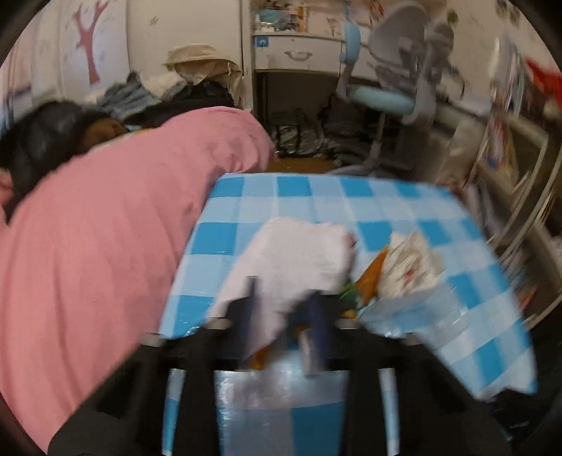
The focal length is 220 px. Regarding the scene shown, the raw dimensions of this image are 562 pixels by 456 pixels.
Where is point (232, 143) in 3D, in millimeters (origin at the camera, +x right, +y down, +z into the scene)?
(-111, -196, 468)

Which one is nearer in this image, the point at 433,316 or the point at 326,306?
the point at 326,306

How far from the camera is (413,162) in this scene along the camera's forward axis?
0.995 m

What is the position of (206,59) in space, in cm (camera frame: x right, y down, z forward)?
(-29.4, -67.6, 63.3)

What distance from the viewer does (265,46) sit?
74.6 centimetres

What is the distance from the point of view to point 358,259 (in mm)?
254

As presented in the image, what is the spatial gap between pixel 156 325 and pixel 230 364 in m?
0.171

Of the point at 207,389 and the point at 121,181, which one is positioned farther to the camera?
the point at 121,181

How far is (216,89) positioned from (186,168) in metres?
0.633

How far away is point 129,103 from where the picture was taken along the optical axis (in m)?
0.570

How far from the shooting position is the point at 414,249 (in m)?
0.205

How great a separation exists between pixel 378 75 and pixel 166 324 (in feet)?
3.024

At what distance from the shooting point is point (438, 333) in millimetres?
175

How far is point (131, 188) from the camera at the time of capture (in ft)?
0.887

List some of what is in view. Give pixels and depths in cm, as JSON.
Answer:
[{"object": "drawer", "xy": [299, 53], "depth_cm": 77.2}, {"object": "pink quilt", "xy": [105, 228], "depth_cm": 21.2}, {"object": "crumpled snack wrapper", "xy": [409, 266], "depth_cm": 19.6}, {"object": "light-blue chair", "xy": [386, 98], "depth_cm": 62.9}]

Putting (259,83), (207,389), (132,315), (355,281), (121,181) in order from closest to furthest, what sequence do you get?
(207,389)
(132,315)
(355,281)
(121,181)
(259,83)

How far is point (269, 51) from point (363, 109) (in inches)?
34.13

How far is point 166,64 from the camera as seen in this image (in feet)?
2.143
